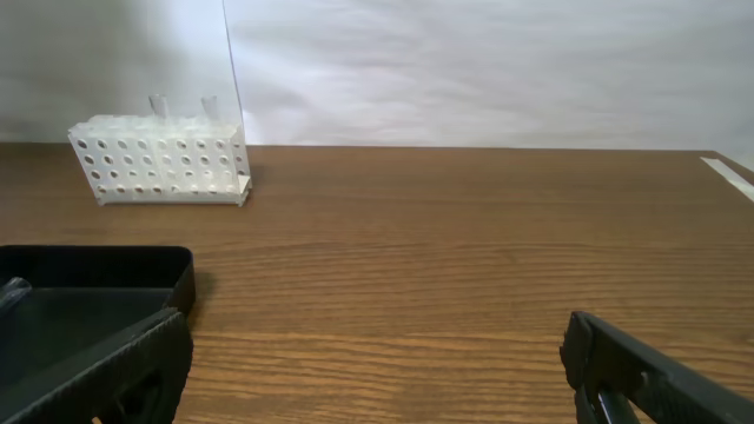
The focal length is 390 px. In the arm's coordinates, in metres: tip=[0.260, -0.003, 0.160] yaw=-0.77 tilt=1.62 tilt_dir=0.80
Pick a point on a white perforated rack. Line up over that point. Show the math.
White perforated rack: pixel (158, 159)
Going straight down, the gripper lands: below the picture
Offset right in the picture ≈ -0.272 m
Offset up in the picture ≈ 0.322 m
Picture right, in the arm's axes = (cos(yaw), sin(yaw)) = (cos(-0.77), sin(-0.77)) = (0.718, -0.696)
Picture up, in the arm's axes = (-sin(yaw), cos(yaw)) = (0.696, 0.718)
Move = offset right × picture right + offset up × picture up = -0.272 × (0.718, -0.696) + 0.322 × (0.696, 0.718) = (0.029, 0.421) m
Target = tip + move = (0.260, -0.003) + (0.029, 0.421) = (0.289, 0.418) m
Distance to move = √(0.029² + 0.421²) = 0.422 m
Lined up before moving (within 0.02 m)? 0.422 ≥ 0.02, so no
